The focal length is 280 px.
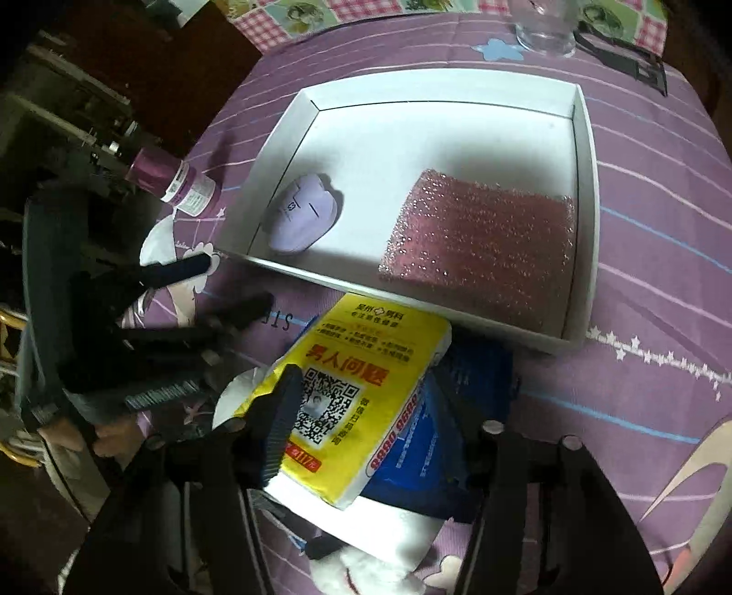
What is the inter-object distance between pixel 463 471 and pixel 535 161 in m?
0.20

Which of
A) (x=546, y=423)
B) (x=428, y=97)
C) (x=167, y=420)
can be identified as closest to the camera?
(x=546, y=423)

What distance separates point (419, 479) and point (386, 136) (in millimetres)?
246

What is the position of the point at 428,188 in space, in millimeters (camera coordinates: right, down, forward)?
(42, -72, 165)

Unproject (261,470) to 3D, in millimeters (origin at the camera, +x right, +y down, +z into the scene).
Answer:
(-28, 47, 65)

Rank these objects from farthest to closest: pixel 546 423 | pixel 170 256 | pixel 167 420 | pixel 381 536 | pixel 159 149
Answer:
pixel 170 256
pixel 167 420
pixel 159 149
pixel 546 423
pixel 381 536

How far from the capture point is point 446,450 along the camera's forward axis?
0.08 m

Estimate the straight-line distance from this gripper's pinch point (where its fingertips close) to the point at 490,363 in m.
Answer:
0.07

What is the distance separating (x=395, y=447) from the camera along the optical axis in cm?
10.1

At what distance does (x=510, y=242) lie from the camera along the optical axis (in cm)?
13.6

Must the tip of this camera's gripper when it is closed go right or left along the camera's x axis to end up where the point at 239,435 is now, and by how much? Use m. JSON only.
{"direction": "left", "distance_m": 0.038}

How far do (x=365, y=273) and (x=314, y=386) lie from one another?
9.5 centimetres

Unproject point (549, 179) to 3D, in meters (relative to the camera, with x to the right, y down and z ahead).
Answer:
(0.128, -0.084, 0.149)

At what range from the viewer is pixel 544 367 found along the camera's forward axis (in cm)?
13.2

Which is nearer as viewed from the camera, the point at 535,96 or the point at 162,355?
the point at 162,355

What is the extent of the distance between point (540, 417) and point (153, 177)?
414 mm

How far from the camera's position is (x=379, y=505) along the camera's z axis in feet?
0.32

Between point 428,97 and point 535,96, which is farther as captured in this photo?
point 428,97

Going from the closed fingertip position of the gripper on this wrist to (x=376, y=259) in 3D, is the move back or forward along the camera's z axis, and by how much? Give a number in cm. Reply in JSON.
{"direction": "forward", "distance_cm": 6.2}

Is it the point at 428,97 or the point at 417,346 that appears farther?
the point at 428,97

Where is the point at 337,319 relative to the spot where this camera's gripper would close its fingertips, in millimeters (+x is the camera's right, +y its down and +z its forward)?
(-14, -28, 15)

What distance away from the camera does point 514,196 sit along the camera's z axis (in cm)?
14.0

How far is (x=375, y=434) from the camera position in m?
0.10

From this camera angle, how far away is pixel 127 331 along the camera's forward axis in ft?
0.34

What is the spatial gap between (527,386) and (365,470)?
0.334 feet

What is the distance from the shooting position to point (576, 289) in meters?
0.12

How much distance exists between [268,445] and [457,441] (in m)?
0.06
